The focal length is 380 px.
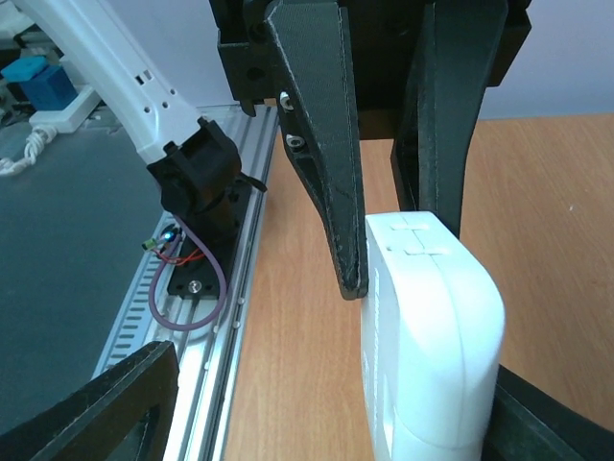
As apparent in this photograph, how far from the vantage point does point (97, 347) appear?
40.9 centimetres

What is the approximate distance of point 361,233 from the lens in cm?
9.4

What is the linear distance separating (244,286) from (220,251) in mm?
58

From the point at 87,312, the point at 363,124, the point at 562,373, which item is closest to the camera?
the point at 363,124

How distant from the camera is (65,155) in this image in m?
0.67

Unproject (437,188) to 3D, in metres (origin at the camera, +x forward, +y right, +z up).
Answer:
(0.095, 0.034, 0.010)

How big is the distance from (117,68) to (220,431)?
0.34m

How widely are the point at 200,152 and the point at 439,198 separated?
1.073ft

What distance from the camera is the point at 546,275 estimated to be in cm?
40.8

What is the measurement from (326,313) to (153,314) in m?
0.19

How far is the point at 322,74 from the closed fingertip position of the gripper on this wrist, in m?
0.07

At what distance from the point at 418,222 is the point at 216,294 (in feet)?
1.22

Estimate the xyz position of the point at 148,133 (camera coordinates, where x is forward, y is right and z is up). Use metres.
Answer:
(0.358, -0.149, 0.090)

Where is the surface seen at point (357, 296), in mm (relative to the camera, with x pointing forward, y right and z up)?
(100, 14, -18)

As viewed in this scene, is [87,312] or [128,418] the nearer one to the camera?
[128,418]

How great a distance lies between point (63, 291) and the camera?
1.528 feet

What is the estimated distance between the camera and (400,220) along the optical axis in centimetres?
8.7

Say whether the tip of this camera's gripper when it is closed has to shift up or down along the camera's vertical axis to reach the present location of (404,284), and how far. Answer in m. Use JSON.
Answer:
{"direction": "up", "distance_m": 0.024}

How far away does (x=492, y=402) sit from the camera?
67mm

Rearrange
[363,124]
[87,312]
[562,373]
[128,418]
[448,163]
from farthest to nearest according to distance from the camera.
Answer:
1. [87,312]
2. [562,373]
3. [363,124]
4. [448,163]
5. [128,418]

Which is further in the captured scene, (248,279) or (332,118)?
(248,279)

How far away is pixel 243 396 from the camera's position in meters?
0.36

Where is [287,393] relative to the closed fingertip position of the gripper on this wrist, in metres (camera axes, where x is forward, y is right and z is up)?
(0.261, -0.017, -0.123)

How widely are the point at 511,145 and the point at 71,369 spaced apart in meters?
0.64

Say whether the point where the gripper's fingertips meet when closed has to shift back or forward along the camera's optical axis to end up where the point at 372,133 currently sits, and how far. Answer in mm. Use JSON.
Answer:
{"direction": "forward", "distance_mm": 59}

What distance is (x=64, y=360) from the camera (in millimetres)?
402
